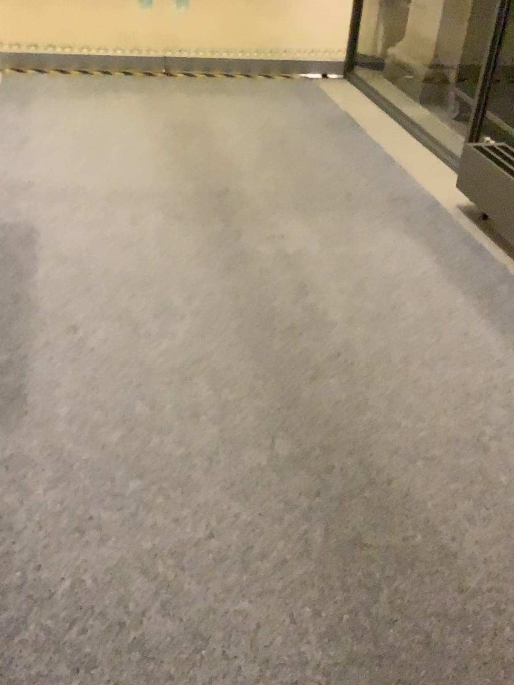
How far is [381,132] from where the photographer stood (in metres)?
4.44

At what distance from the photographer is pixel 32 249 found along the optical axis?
9.43 feet

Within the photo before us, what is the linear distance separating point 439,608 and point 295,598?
31 centimetres

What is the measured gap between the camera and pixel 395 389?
2261mm

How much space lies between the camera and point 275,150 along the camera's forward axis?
4.04m

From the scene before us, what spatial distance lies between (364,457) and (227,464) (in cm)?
37

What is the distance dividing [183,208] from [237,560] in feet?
6.49

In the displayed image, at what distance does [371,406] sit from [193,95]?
329cm

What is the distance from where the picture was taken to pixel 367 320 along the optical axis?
8.53 ft

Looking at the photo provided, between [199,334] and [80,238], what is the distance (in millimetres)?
834

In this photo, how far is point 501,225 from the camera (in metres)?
3.15

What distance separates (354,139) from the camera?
429 centimetres

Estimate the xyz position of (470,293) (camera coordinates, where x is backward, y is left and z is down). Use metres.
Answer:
(-2.81, -0.82, -0.19)

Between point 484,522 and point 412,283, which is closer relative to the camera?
point 484,522

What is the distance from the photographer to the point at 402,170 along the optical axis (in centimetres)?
391

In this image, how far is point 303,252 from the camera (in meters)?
3.02

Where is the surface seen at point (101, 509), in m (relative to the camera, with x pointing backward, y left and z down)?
(-1.77, 0.38, 0.40)

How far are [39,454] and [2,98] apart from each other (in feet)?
10.6

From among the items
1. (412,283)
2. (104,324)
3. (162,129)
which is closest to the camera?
(104,324)

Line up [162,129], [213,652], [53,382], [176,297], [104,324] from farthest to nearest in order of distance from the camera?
[162,129]
[176,297]
[104,324]
[53,382]
[213,652]

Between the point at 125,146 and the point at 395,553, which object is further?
the point at 125,146

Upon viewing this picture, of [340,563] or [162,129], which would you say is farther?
[162,129]

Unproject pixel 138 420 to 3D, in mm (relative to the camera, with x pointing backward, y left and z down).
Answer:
(-2056, 331, 218)
